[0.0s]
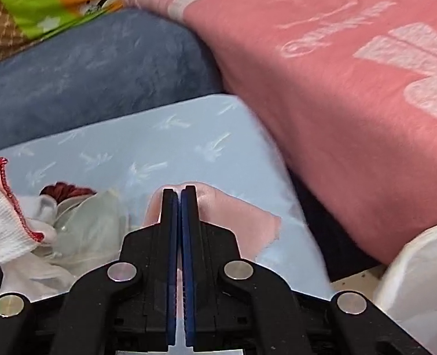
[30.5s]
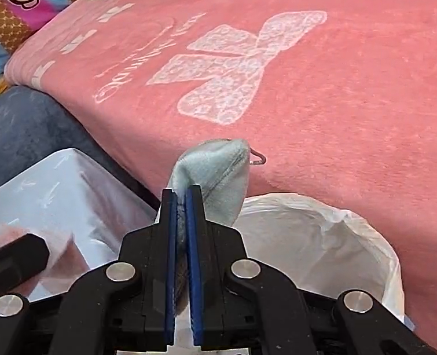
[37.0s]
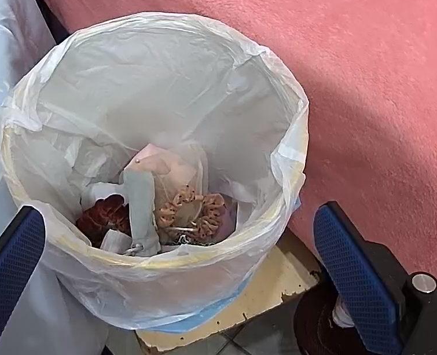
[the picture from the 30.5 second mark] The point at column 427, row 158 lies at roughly 29.0 cm from the camera.
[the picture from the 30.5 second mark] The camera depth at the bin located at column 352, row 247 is 32.2 cm.
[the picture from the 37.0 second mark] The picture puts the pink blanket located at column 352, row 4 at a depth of 33.2 cm.
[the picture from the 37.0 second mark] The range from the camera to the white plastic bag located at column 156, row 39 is 34.1 cm.
